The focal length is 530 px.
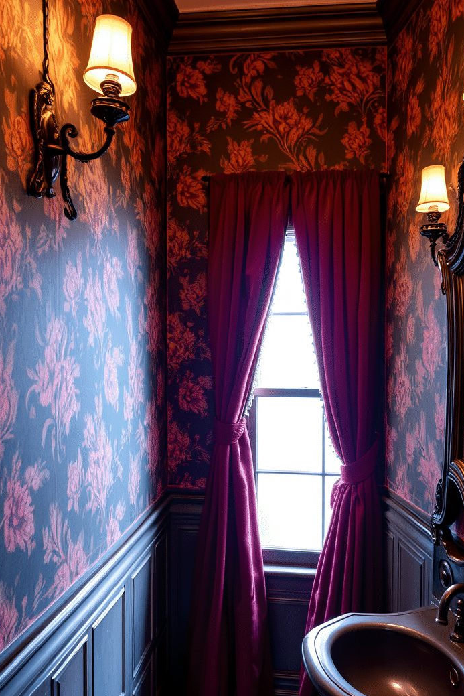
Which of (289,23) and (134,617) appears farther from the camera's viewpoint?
(289,23)

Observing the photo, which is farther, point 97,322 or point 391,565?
point 391,565

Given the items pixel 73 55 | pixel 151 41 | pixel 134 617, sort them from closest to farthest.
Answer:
pixel 73 55
pixel 134 617
pixel 151 41

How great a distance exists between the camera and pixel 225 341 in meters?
2.45

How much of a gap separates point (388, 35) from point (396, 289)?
1135 mm

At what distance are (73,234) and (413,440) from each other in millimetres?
1407

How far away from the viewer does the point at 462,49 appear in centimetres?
170

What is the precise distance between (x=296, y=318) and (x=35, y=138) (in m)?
1.52

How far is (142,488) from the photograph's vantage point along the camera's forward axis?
2.14 meters

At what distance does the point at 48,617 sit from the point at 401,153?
2113mm

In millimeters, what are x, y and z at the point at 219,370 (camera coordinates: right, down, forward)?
(-52, 110, 2449)

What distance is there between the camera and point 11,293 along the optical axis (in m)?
1.18

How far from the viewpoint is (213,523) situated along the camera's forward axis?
2388mm

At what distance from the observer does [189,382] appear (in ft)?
8.35

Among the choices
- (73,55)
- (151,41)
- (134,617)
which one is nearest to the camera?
(73,55)

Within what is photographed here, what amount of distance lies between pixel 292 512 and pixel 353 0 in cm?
234

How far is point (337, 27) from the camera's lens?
7.97 ft

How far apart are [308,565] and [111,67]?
2.14 metres

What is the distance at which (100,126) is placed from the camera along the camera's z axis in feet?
5.70

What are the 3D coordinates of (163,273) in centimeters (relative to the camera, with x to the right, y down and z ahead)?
(-32, -34, 255)

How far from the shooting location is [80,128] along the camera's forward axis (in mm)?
1568

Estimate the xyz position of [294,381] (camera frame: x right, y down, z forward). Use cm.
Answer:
(31, 17, 257)
